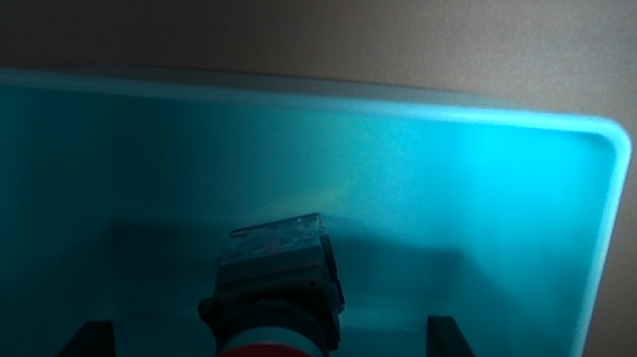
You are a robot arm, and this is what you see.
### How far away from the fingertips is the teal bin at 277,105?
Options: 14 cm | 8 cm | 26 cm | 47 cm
8 cm

